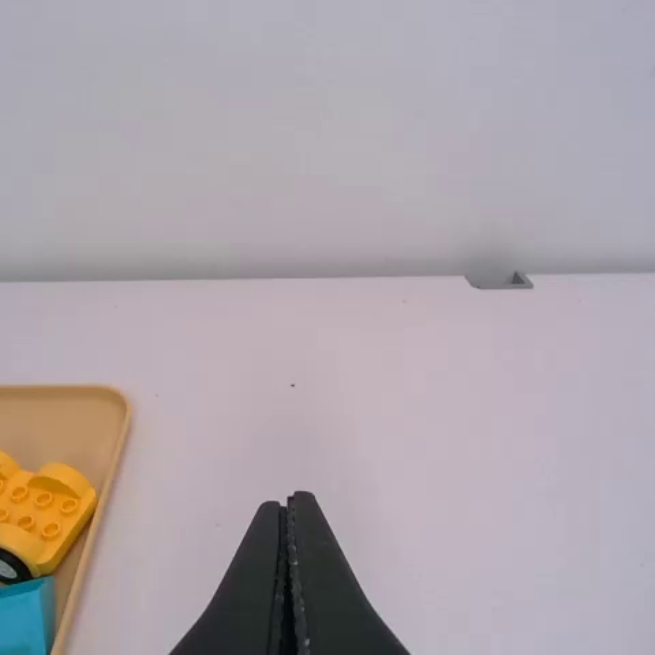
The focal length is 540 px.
Operator: How far away from the fingertips is the tan tray seen at <83, 427>? In meters, please. A rough figure will do. Format: JSON
Robot: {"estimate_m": 0.31}
